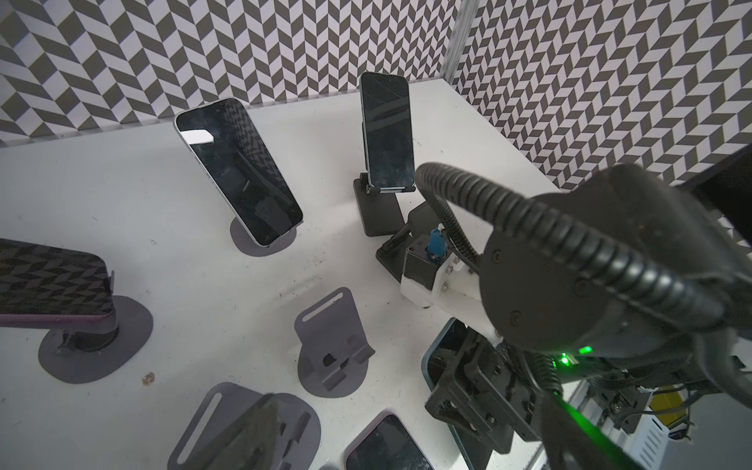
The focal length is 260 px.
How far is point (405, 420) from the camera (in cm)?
31.3
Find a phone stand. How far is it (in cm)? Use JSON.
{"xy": [244, 245], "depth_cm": 37.3}
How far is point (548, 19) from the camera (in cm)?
59.0
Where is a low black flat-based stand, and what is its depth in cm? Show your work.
Location: (380, 209)
Edge pixels: (358, 208), (396, 198)
Size in pixels = √((396 − 358)² + (208 − 198)²) = 39 px
Physical size ≈ 7.1 cm
Depth = focal length × physical size / size in pixels = 260 × 7.1 / 39 = 47.3 cm
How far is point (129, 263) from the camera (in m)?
0.325
